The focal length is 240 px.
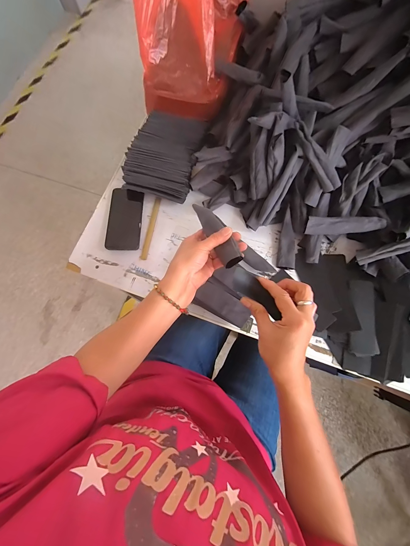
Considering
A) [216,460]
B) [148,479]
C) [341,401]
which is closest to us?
[148,479]

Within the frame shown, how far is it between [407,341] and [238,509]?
43.0 cm

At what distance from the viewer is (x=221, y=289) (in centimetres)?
48.6

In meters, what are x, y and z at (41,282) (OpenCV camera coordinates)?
(-0.926, 0.053, 1.363)

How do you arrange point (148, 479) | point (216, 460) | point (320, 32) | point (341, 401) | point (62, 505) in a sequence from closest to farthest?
1. point (62, 505)
2. point (148, 479)
3. point (216, 460)
4. point (320, 32)
5. point (341, 401)

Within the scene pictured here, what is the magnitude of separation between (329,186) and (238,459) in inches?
19.65

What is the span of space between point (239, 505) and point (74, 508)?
0.518 ft

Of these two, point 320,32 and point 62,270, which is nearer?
point 320,32

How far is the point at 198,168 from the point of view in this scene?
2.002 feet

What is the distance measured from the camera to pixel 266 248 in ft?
1.846

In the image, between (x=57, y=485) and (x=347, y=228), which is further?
(x=347, y=228)

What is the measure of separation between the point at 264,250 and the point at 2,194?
5.952 feet

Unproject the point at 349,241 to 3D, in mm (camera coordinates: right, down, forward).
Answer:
(334, -72, 558)

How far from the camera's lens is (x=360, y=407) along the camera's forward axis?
1161 mm

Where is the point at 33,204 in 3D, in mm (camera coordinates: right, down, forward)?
(-1060, -420, 1487)

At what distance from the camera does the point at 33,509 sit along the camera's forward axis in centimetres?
17.7

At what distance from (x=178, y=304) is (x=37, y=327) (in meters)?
1.282

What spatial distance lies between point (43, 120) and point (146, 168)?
6.340 ft

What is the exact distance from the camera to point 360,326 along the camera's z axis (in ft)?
1.545

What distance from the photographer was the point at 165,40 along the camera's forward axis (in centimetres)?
51.8

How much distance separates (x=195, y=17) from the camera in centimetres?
47.4

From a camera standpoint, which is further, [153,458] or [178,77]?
[178,77]

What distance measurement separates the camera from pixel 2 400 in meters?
0.277
